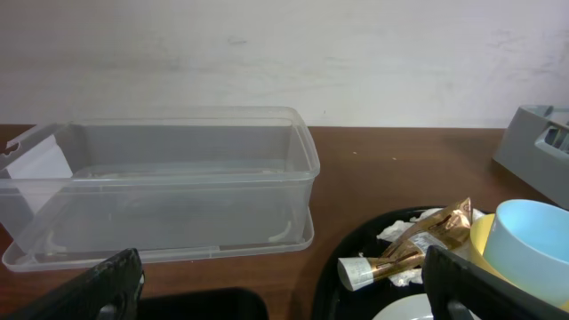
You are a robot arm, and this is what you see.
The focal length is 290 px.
(1) Which one's closer to the fingers, the yellow bowl near (x=481, y=227) or the light-blue cup?
Solution: Between the light-blue cup and the yellow bowl near (x=481, y=227), the end-of-arm tool is nearest to the light-blue cup.
